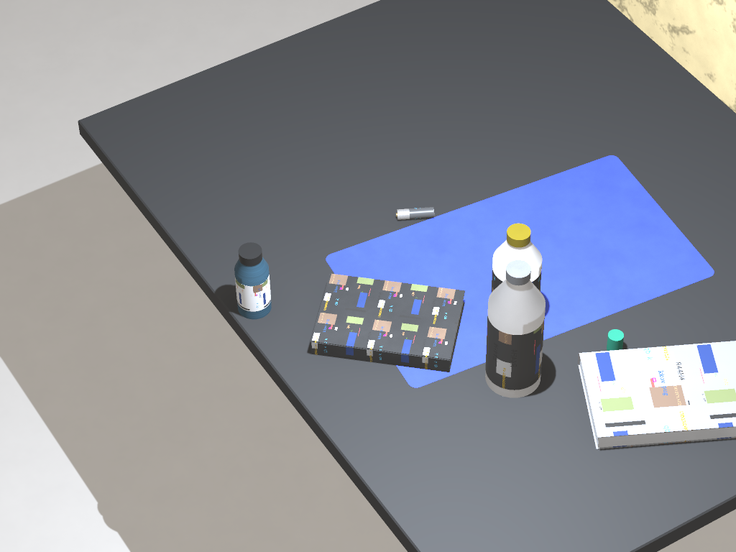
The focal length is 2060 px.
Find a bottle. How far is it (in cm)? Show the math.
Position in the image: (252, 282)
Endpoints: (236, 282), (269, 279)
Size in the image = √((269 - 236)² + (282 - 279)²) = 33 px
Physical size ≈ 4.2 cm
Distance from the camera = focal length · physical size / size in the image = 2060 · 4.2 / 33 = 262.2 cm
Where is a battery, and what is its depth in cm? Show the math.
Position in the image: (415, 213)
Endpoints: (396, 214), (433, 212)
Size in the image = √((433 - 396)² + (214 - 212)²) = 37 px
Physical size ≈ 5.1 cm
Distance from the camera = focal length · physical size / size in the image = 2060 · 5.1 / 37 = 283.9 cm
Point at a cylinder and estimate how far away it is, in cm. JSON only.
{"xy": [614, 340], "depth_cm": 260.5}
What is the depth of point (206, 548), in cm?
320.8
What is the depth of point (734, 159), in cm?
287.4
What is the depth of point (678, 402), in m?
2.535
